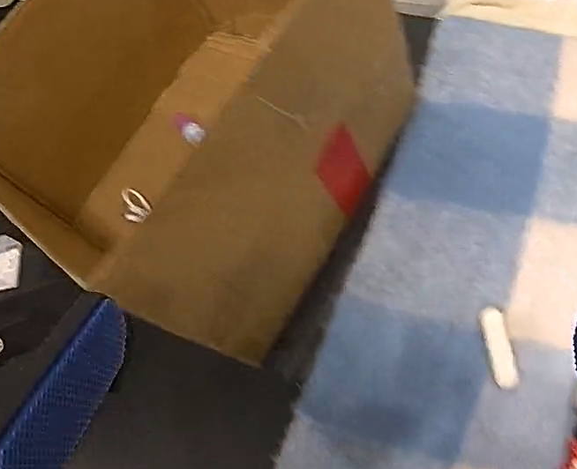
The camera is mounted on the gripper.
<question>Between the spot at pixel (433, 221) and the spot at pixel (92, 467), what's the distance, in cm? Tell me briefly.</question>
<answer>Roughly 39 centimeters.</answer>
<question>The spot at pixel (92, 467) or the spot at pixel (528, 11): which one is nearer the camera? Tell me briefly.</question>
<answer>It looks like the spot at pixel (92, 467) is nearer.</answer>
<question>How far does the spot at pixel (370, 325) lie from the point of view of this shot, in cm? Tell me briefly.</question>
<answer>Roughly 43 centimeters.</answer>
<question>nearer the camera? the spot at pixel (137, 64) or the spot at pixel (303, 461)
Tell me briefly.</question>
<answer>The spot at pixel (303, 461) is nearer.</answer>
